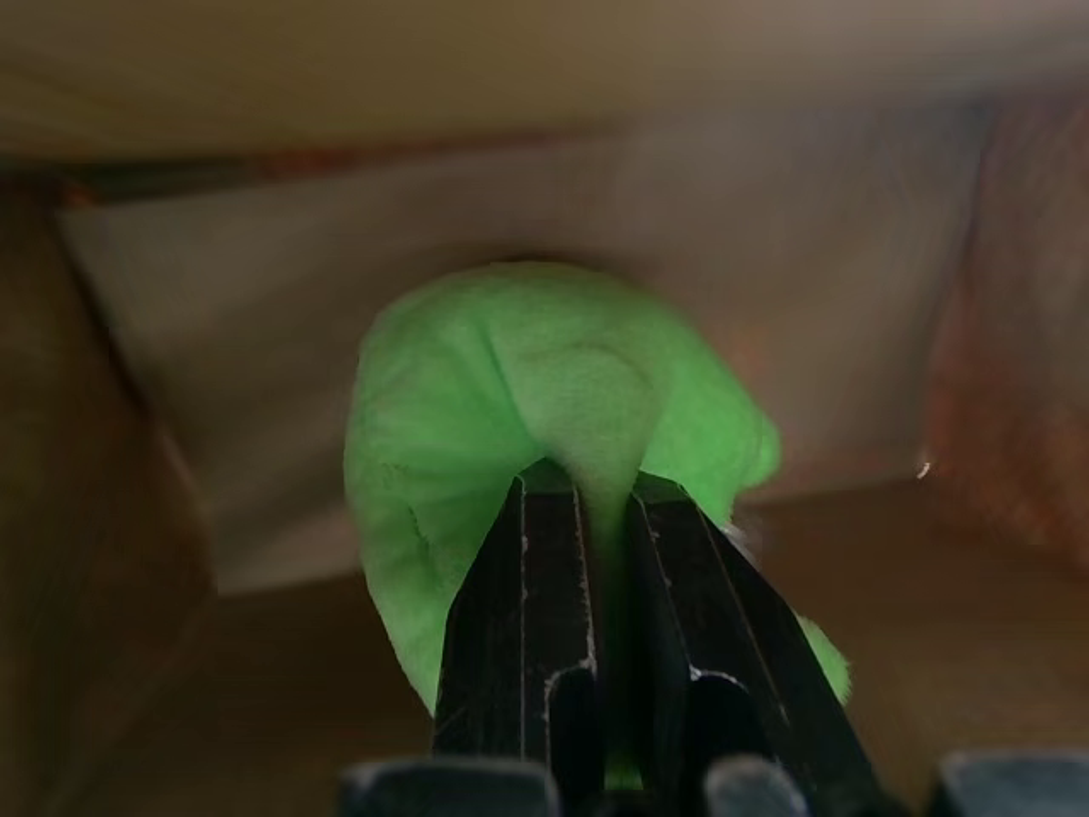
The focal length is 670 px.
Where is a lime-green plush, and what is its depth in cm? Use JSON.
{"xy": [504, 366], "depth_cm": 9.6}
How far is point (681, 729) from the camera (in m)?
0.062
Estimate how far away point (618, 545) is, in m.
0.082
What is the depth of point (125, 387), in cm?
17.4
